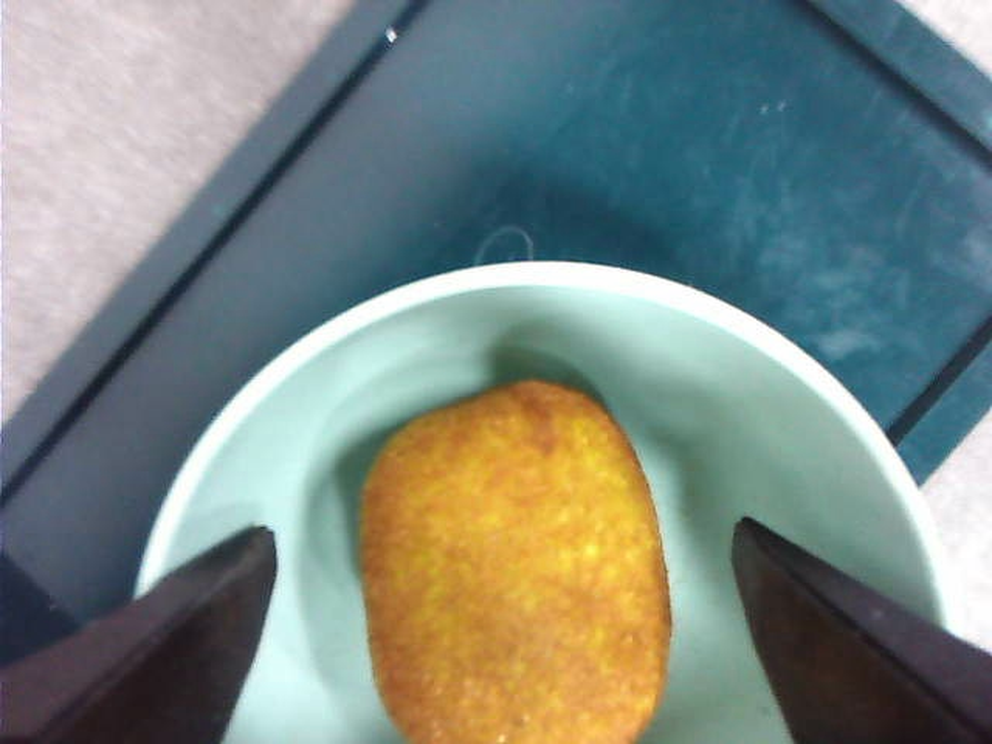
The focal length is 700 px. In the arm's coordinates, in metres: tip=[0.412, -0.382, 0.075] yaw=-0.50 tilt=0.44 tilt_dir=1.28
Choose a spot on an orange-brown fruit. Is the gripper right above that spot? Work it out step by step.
Orange-brown fruit: pixel (518, 564)
Where the gripper would land: (513, 542)
Error right in the picture ≈ 0.001 m
Error up in the picture ≈ -0.003 m
Picture right, in the arm's axes = (cos(yaw), sin(yaw)) = (cos(-0.50), sin(-0.50)) = (0.878, -0.479)
Picture up, in the arm's axes = (-sin(yaw), cos(yaw)) = (0.479, 0.878)
Move = error right × picture right + error up × picture up = 0.001 × (0.878, -0.479) + (-0.003) × (0.479, 0.878) = (-0.001, -0.003) m
Target = tip + move = (0.412, -0.382) + (-0.001, -0.003) = (0.411, -0.385) m
Length of the move = √((-0.001)² + (-0.003)²) = 0.003 m
Lined up (within 0.02 m)? 0.003 < 0.02, so yes
